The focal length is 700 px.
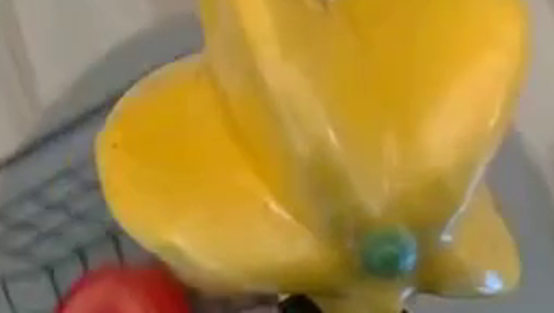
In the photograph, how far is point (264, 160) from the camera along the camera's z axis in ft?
0.320

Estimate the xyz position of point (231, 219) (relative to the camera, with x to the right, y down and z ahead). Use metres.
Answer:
(-0.006, 0.009, 0.098)

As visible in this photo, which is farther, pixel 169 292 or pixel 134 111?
pixel 169 292

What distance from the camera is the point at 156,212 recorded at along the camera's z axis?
0.101 m

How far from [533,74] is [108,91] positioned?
27.5cm

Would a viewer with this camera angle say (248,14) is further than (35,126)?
No

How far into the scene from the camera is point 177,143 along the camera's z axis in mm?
104

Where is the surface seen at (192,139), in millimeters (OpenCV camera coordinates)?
(-12, -2, 104)

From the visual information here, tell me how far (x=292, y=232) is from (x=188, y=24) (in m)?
0.394

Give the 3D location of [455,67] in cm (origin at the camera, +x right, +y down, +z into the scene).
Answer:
(2.5, -1.2, 9.8)

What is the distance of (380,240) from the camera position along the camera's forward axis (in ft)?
0.301

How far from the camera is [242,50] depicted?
0.096 metres

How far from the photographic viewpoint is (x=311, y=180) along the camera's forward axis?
9.2 cm

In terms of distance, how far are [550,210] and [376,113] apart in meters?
0.339

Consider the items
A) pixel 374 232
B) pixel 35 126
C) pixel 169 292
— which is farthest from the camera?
pixel 35 126

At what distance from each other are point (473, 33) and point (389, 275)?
1.43 inches

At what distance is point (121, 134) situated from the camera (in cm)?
10.8

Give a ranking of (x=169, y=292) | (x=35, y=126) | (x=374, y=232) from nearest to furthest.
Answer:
(x=374, y=232), (x=169, y=292), (x=35, y=126)

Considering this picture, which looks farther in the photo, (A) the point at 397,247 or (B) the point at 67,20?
(B) the point at 67,20

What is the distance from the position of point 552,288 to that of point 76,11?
1.192ft

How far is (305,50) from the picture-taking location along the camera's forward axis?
95 mm

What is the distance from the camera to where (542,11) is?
0.423m

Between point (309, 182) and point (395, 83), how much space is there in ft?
0.061
